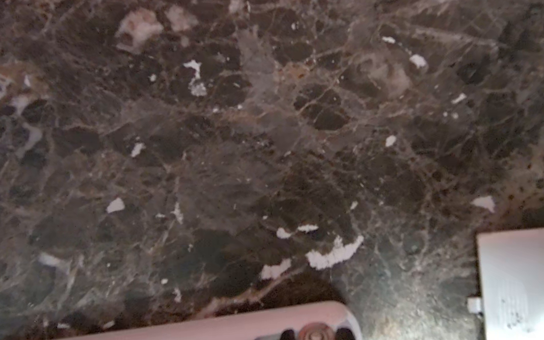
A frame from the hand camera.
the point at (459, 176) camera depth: 11.8 centimetres
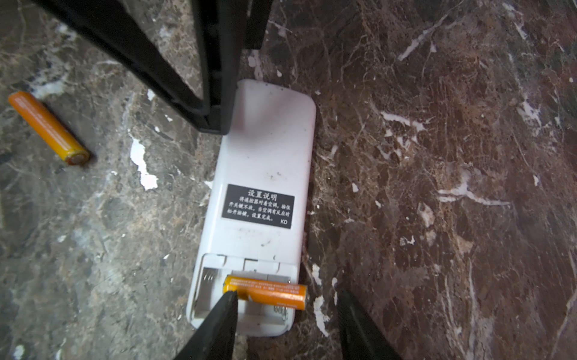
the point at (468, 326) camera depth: 14.0 centimetres
